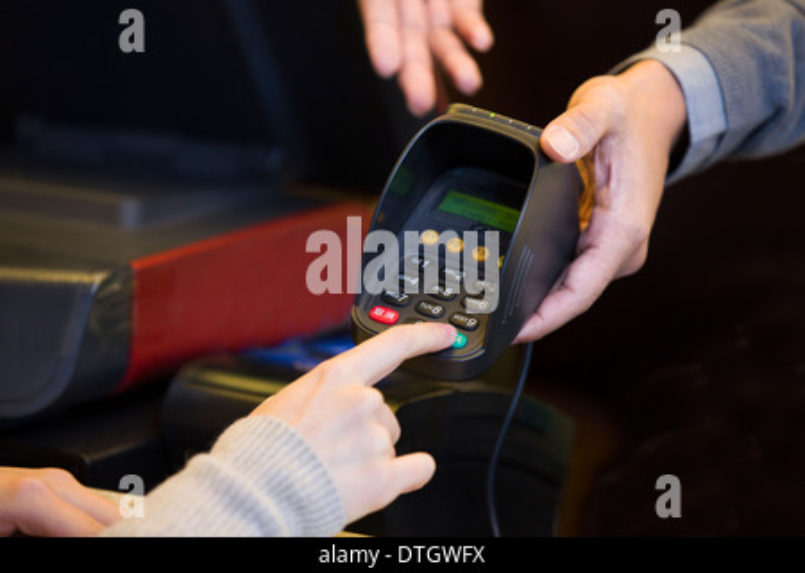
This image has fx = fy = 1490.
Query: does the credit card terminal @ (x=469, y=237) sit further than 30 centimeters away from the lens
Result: Yes
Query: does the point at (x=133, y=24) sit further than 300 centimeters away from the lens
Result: No
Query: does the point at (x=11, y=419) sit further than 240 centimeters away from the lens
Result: No
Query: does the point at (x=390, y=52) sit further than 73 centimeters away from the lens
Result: Yes
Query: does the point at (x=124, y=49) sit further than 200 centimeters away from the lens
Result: No
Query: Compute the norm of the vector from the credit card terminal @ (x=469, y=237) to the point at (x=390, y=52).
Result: Roughly 7.2 inches.
